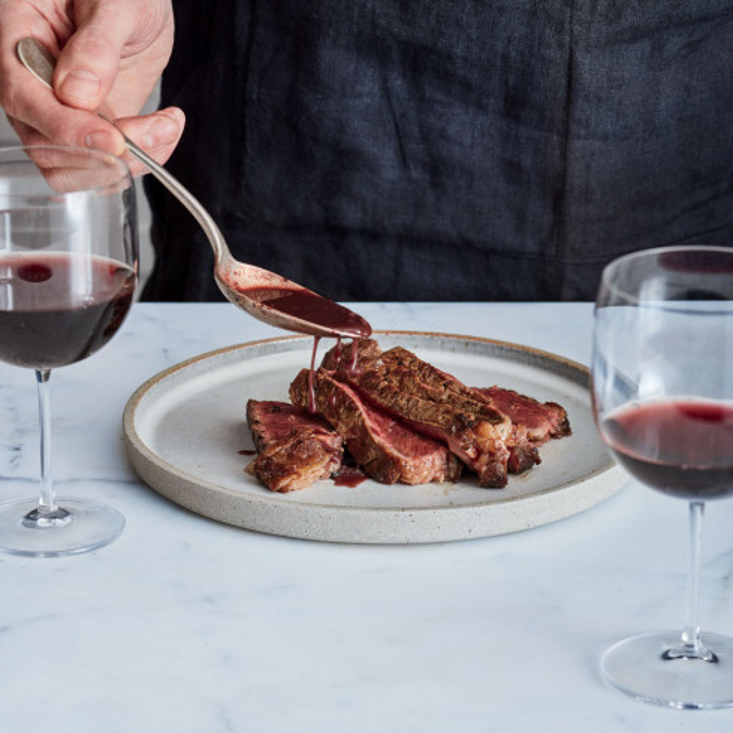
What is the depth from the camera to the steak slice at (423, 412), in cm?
156.2
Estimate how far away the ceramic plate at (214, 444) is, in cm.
153.7
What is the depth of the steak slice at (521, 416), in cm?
159.3
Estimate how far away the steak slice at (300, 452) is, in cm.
150.4
